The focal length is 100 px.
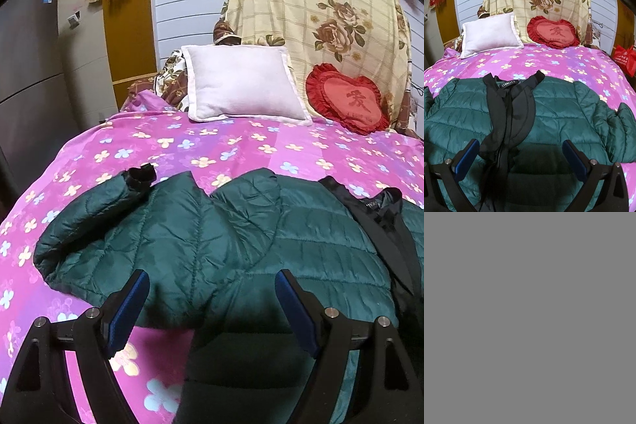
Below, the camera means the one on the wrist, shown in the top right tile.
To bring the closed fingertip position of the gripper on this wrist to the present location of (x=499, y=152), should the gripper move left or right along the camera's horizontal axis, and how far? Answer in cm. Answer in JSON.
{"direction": "left", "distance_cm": 3.1}

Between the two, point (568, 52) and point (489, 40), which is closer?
point (489, 40)

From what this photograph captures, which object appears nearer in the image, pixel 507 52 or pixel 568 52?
pixel 507 52

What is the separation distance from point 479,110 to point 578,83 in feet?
0.816

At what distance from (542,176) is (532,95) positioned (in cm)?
15.2

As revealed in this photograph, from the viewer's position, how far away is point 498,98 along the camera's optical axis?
19.9 centimetres

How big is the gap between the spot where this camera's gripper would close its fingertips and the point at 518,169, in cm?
4.6

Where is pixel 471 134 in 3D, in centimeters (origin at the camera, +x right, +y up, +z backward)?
(-10.1, -4.9, -14.8)

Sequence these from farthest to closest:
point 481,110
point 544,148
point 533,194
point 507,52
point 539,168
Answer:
point 507,52, point 481,110, point 544,148, point 539,168, point 533,194

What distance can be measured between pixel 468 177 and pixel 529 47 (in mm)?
717

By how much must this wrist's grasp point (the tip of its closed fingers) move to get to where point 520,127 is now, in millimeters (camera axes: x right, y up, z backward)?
(-5, 8, -37)

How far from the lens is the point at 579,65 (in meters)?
0.411

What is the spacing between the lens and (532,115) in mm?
180

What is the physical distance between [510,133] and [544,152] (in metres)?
0.060

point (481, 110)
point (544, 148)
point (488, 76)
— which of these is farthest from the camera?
point (488, 76)

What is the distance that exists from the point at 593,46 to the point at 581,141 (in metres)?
0.917

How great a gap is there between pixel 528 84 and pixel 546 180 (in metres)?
0.196

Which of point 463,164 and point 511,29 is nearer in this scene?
point 463,164

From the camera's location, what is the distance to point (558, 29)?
0.622m

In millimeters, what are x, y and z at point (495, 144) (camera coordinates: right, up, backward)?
(-51, -57, -135)

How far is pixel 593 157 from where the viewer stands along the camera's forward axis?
0.414 feet

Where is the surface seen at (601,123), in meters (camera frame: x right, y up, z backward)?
(0.140, -0.031, -0.154)

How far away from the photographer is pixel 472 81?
0.243 metres

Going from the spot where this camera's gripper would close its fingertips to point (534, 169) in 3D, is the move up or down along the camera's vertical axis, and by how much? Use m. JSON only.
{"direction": "down", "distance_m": 0.045}

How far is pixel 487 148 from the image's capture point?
12.9 cm

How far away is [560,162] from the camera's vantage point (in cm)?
12.7

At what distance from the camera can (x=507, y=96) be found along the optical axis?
0.201 meters
